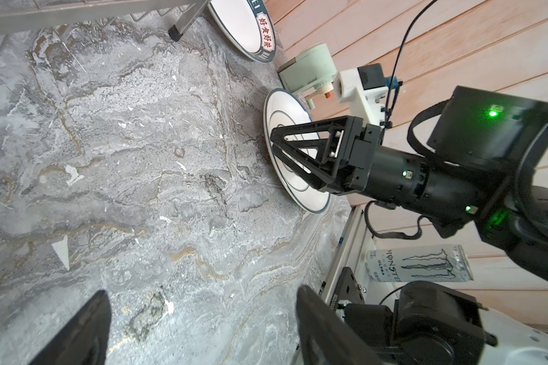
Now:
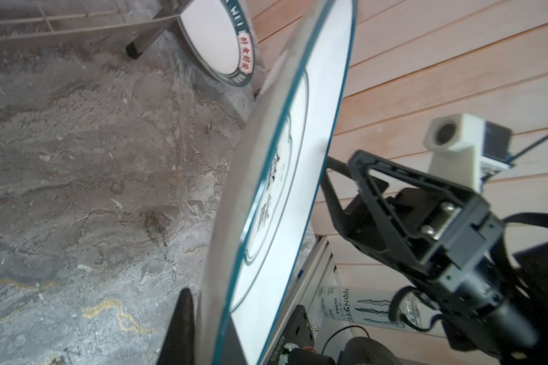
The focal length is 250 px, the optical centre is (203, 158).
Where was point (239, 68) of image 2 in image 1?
[262, 47]
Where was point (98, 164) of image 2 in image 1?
[162, 131]
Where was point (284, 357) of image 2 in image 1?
[340, 311]
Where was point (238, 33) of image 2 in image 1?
[257, 15]
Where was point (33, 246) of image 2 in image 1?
[125, 198]
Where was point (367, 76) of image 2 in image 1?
[385, 41]
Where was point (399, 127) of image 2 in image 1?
[424, 86]
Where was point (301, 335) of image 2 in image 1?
[351, 293]
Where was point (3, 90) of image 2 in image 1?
[85, 69]
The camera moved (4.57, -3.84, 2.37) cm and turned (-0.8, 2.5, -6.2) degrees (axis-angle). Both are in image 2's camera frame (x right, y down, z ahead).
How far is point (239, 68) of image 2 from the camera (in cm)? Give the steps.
Match in image 1: (262, 47)
Lens distortion: small, but non-square pixels can throw off triangulation
Depth by eye ≈ 43.2 cm
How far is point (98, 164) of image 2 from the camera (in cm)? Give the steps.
Match in image 1: (162, 131)
Lens distortion: small
Without the rotation = (162, 131) rotated by (0.8, -2.5, 6.2) degrees = (154, 122)
Disparity in x = 154 - 98 = 56 px
Pixels from centre = 154 - 203 = -49 px
Depth = (focal length · move right - pixels from centre · move ahead) / disparity = (250 · 4.57 - (-49) · 2.37) / 56 = (1142.5 - (-116.13)) / 56 = 1258.63 / 56 = 22.5 cm
